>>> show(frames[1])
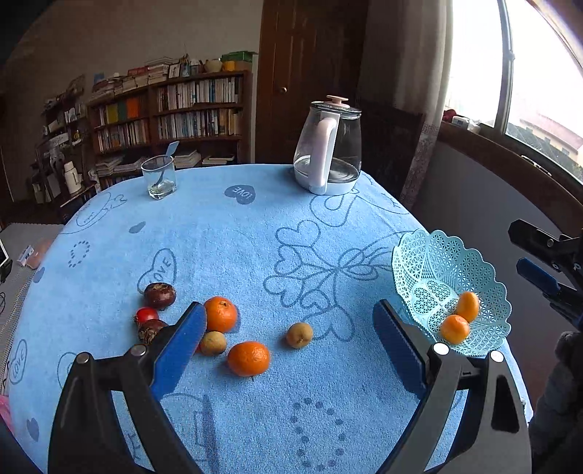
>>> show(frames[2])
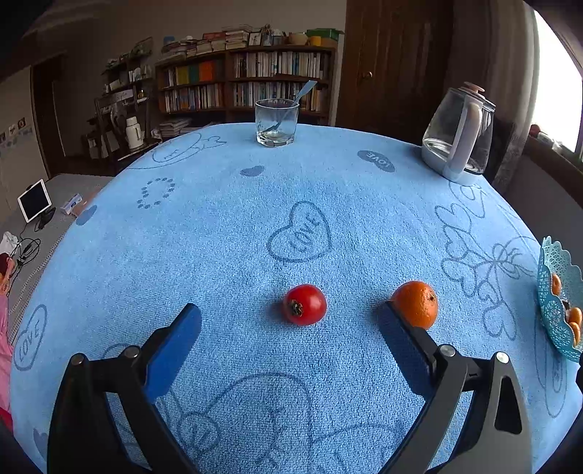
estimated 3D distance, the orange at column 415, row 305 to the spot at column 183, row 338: 140 mm
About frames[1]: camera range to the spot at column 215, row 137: 1563 mm
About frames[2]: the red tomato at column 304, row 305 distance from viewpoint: 135 mm
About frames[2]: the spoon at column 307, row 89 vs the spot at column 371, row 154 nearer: The spoon at column 307, row 89
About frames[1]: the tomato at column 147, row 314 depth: 199 mm
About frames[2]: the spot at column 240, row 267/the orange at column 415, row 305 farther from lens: The spot at column 240, row 267
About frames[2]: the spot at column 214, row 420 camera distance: 94 mm
